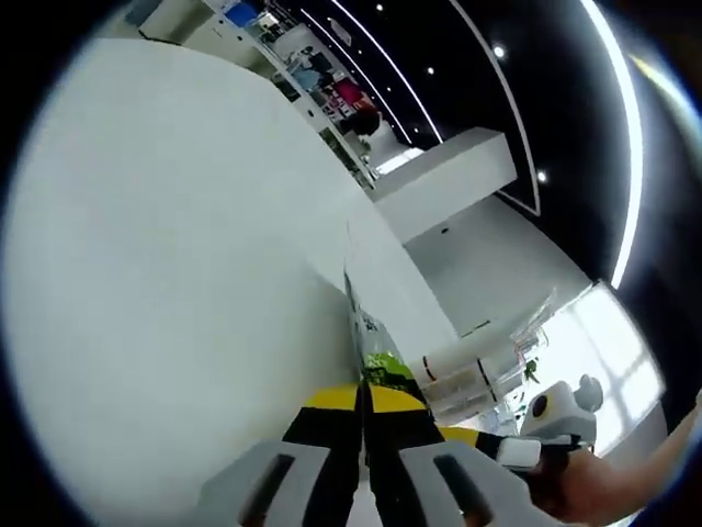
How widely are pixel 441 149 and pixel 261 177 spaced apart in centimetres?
300.3

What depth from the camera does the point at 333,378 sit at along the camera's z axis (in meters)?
0.14

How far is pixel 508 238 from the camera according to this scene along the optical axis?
9.014ft

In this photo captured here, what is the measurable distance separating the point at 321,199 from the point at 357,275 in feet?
0.42

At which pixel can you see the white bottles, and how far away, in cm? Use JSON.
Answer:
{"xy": [465, 369], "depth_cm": 18.2}

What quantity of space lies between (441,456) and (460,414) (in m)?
0.19

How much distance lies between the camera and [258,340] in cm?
10.3

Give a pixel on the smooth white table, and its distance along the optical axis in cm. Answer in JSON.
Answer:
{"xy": [165, 275], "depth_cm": 7.1}

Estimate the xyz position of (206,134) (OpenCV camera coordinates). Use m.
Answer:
(-0.130, -0.121, 0.134)

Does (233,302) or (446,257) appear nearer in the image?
(233,302)

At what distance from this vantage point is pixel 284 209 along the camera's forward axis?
0.662 ft

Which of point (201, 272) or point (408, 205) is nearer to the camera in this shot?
point (201, 272)

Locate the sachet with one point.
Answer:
[368,331]

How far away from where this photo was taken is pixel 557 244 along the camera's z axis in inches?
87.37

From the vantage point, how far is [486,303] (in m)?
2.46

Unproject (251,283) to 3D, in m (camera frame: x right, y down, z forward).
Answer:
(-0.061, 0.003, 0.119)

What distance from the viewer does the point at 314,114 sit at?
1.64m

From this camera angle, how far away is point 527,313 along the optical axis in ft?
0.57

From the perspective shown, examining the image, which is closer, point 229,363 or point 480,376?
point 229,363

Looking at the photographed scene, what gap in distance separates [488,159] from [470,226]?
4.012 feet
